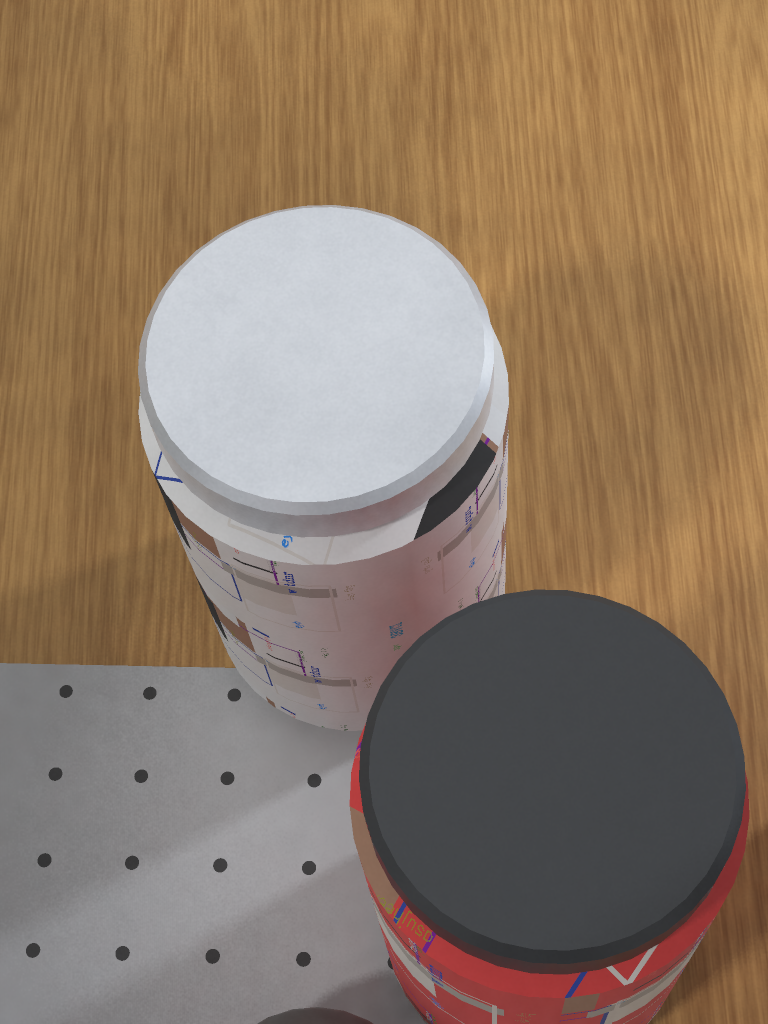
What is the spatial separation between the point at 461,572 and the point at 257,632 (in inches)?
2.10

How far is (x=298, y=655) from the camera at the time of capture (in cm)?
41.1

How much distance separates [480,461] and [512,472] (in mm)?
139

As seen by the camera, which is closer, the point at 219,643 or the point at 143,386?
the point at 143,386

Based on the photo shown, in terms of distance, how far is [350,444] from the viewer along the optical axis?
34.5cm

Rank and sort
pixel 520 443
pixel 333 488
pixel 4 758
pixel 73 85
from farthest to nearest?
pixel 73 85 > pixel 520 443 > pixel 4 758 > pixel 333 488

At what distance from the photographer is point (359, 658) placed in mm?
409

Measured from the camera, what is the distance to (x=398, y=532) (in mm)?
355

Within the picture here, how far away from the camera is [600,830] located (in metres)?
0.306

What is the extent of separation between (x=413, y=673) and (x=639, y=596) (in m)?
0.174

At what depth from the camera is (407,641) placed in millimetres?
407

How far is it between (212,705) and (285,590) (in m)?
0.112

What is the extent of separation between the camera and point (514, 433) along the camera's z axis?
19.89 inches

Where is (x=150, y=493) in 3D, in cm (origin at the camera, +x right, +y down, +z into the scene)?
(-7.0, -0.6, 50.4)

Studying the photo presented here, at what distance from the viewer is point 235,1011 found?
0.438 meters

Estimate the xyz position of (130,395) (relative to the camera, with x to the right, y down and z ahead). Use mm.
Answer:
(-78, -36, 518)

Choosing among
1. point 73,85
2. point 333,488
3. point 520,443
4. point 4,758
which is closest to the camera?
point 333,488

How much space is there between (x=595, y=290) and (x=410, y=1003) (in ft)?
0.738

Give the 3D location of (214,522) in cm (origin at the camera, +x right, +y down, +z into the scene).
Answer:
(-3.6, 0.2, 35.9)

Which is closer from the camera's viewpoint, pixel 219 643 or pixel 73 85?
pixel 219 643

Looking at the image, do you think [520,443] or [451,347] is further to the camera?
[520,443]

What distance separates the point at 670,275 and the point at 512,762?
25.4 cm

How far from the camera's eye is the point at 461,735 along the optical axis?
1.032 ft
